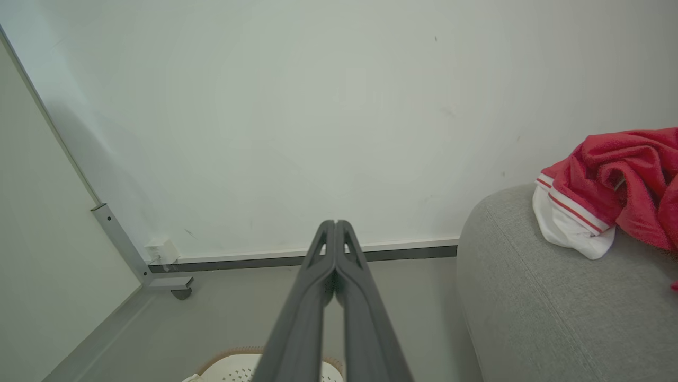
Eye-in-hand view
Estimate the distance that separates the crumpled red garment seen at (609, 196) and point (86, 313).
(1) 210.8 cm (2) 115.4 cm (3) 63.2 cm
(2) 115.4 cm

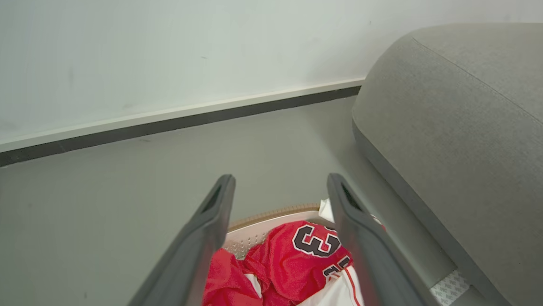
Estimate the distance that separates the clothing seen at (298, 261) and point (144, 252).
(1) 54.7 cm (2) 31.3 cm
(2) 31.3 cm

